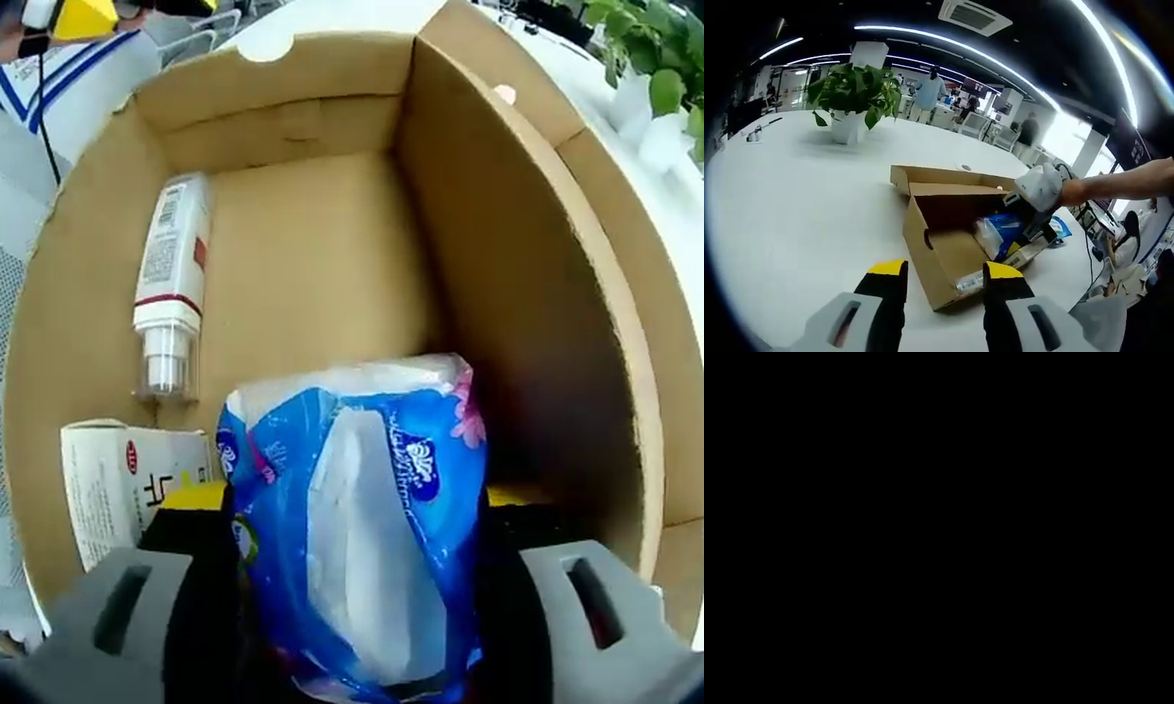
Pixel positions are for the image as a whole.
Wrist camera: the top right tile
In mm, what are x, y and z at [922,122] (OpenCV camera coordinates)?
(-446, -1264, 2642)

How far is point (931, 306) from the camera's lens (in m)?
0.174

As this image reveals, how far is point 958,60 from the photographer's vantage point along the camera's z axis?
3761 mm

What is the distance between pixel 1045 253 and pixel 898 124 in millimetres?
915

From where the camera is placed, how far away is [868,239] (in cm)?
22.9

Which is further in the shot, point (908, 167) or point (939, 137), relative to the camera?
point (939, 137)

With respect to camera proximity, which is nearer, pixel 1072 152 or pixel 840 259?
pixel 840 259

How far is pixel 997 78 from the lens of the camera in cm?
409.3

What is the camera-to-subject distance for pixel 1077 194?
0.690 ft

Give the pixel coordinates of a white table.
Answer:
[800,198]

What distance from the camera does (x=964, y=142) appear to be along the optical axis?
3.058ft

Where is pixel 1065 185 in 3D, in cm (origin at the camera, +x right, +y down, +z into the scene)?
(22.0, -1.0, 22.2)

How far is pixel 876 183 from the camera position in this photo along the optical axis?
1.151 ft

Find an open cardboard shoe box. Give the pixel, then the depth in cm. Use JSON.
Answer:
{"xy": [946, 242], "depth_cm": 28.3}

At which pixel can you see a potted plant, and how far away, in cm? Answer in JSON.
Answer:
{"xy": [855, 100], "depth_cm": 32.8}

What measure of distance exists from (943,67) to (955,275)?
6373 millimetres

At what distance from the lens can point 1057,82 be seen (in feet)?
8.165

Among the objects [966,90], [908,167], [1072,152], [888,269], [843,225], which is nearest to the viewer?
[888,269]

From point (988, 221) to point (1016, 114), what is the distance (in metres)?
6.299

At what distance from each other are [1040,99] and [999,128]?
2.951 meters
